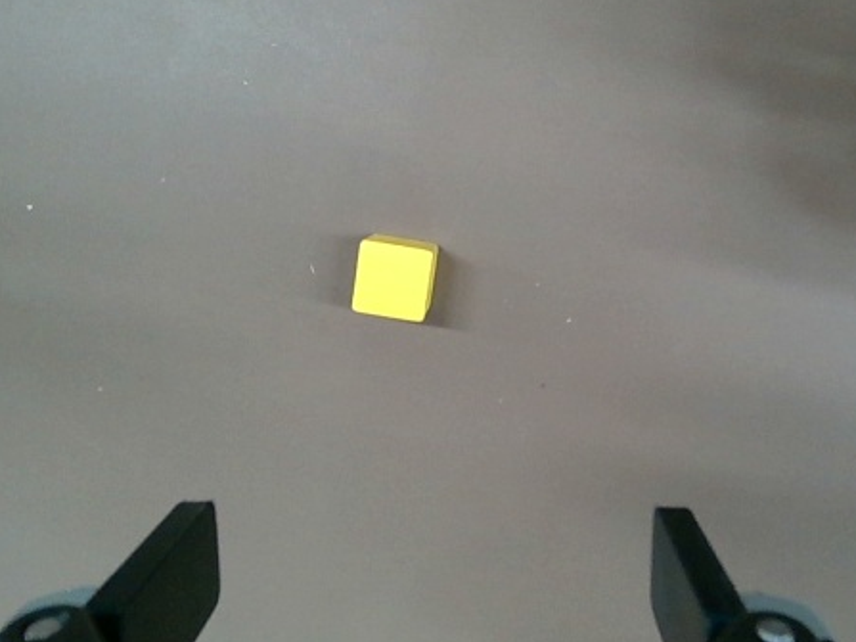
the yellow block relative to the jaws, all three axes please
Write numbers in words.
Five centimetres left / one centimetre up / thirty-four centimetres forward

